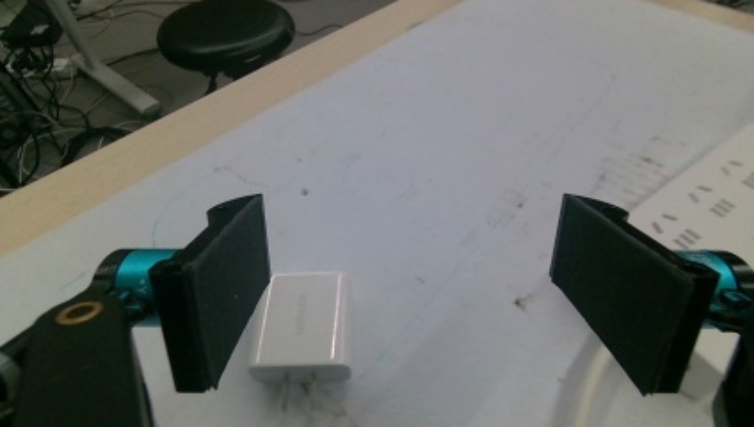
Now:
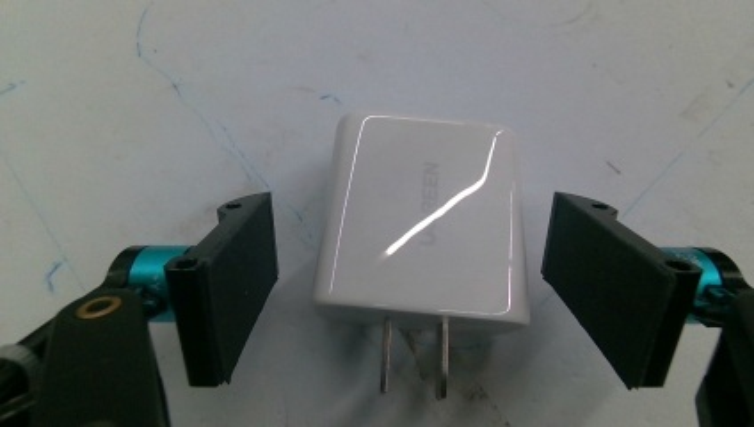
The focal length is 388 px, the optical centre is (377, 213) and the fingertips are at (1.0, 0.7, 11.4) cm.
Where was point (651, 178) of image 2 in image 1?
[441, 283]
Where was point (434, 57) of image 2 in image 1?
[323, 228]
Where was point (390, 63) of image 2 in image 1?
[297, 235]
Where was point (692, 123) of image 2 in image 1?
[465, 247]
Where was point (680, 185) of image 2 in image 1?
[457, 285]
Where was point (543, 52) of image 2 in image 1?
[384, 217]
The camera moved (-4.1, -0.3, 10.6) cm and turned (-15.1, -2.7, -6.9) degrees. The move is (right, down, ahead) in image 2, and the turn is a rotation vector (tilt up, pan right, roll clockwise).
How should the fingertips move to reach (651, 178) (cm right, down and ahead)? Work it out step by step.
In image 1: (441, 283)
Lens distortion: small
Without the rotation = (441, 283) rotated by (15.1, 2.7, 6.9) degrees = (456, 189)
Parallax in x = 456 - 651 = -195 px
Pixels from centre = 456 - 377 = 79 px
Depth = (focal length · move right - pixels from centre · move ahead) / parallax = (388 · (-4.1) - 79 · 10.6) / (-195) = (-1590.8 - 837.4) / (-195) = -2428.2 / (-195) = 12.5 cm
Right of the camera ≈ 9.0 cm
Down from the camera ≈ -1.1 cm
From the fingertips = (right, down, depth) - fingertips = (9.0, -1.1, 12.5) - (1.0, 0.7, 11.4) = (8.0, -1.8, 1.1) cm
Between the fingers? no
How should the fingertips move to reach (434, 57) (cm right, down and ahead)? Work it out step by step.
In image 1: (323, 228)
Lens distortion: small
Without the rotation = (323, 228) rotated by (15.1, 2.7, 6.9) degrees = (345, 119)
Parallax in x = 345 - 434 = -89 px
Pixels from centre = 345 - 377 = -32 px
Depth = (focal length · move right - pixels from centre · move ahead) / parallax = (388 · (-4.1) - (-32) · 10.6) / (-89) = (-1590.8 - (-339.2)) / (-89) = -1251.6 / (-89) = 14.1 cm
Right of the camera = (x - centre x) · depth / focal length = (434 - 377) · 14.1 / 388 = 2.1 cm
Down from the camera = (y - centre y) · depth / focal length = (57 - 213) · 14.1 / 388 = -5.7 cm
From the fingertips = (right, down, depth) - fingertips = (2.1, -5.7, 14.1) - (1.0, 0.7, 11.4) = (1.1, -6.4, 2.7) cm
Between the fingers? no
